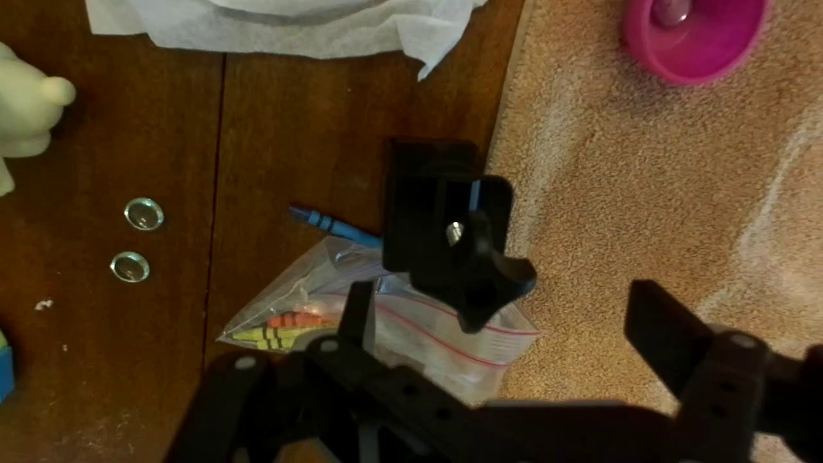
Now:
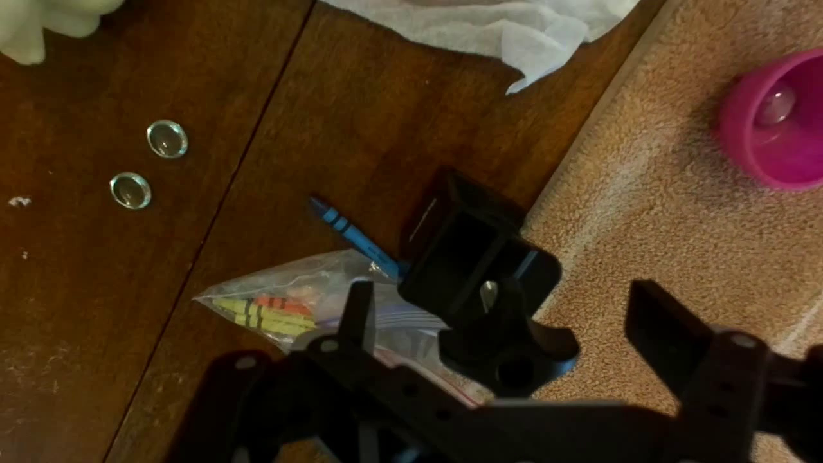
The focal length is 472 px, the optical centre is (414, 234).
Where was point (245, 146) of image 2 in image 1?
[212, 198]
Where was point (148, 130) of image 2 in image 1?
[125, 211]
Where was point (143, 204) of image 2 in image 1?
[144, 275]
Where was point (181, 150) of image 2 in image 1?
[159, 220]
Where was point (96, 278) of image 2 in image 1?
[130, 348]
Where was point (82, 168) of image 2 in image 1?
[84, 260]
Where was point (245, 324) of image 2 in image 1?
[269, 348]
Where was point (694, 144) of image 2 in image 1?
[612, 64]
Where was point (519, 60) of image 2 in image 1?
[417, 50]
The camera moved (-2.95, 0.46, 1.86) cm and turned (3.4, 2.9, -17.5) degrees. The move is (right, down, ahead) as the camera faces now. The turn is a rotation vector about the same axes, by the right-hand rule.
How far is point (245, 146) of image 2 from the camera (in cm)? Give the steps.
Same point in image 1: (212, 198)
Lens distortion: small
Corrected for the turn = (212, 198) rotated by (-3.4, -2.9, 17.5) degrees = (201, 162)
Parallax in x = 201 - 245 = -44 px
Pixels from centre = 201 - 414 = -213 px
Depth = (focal length · move right - pixels from centre · move ahead) / parallax = (472 · (-2.95) - (-213) · 1.86) / (-44) = (-1392.4 - (-396.18)) / (-44) = -996.22 / (-44) = 22.6 cm
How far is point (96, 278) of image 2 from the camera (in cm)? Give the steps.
Same point in image 1: (130, 348)
Lens distortion: small
Corrected for the turn = (130, 348) rotated by (-3.4, -2.9, 17.5) degrees = (67, 283)
Parallax in x = 67 - 96 = -29 px
Pixels from centre = 67 - 414 = -347 px
Depth = (focal length · move right - pixels from centre · move ahead) / parallax = (472 · (-2.95) - (-347) · 1.86) / (-29) = (-1392.4 - (-645.42)) / (-29) = -746.98 / (-29) = 25.8 cm
